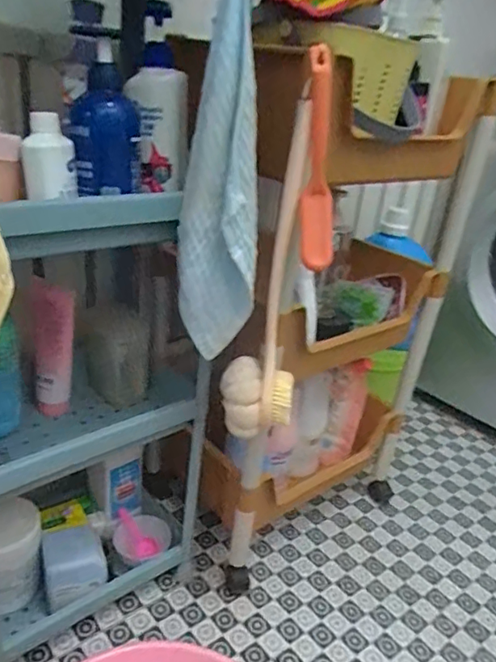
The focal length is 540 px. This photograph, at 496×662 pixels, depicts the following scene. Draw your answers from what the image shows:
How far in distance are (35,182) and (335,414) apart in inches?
29.97

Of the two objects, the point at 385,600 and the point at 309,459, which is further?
the point at 309,459

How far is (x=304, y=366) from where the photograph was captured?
32.75 inches

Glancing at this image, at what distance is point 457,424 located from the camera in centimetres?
151.0

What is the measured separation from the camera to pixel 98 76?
607 mm

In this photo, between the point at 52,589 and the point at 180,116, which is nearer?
the point at 180,116

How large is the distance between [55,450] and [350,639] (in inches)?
22.79

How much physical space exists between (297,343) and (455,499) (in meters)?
0.69

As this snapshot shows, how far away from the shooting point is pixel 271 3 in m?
0.68

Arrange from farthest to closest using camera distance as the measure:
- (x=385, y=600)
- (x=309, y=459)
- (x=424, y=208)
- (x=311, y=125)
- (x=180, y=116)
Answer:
1. (x=424, y=208)
2. (x=309, y=459)
3. (x=385, y=600)
4. (x=180, y=116)
5. (x=311, y=125)

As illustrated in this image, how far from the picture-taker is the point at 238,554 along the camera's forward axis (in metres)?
0.89

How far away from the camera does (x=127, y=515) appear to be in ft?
3.12

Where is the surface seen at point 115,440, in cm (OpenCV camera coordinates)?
(-17.4, 14.3, 69.5)

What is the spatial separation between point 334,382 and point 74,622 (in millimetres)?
628

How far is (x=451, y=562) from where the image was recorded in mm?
1045

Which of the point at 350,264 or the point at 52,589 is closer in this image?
the point at 52,589

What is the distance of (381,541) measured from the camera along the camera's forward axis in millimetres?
1076

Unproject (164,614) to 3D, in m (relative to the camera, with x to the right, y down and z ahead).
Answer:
(-0.136, 0.462, 0.859)

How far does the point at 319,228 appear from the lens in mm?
611

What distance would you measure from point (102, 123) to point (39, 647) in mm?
730

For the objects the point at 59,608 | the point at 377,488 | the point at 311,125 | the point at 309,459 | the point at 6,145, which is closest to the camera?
the point at 6,145

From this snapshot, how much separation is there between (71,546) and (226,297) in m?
0.47

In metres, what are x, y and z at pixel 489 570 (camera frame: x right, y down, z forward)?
(0.464, 0.462, 1.036)
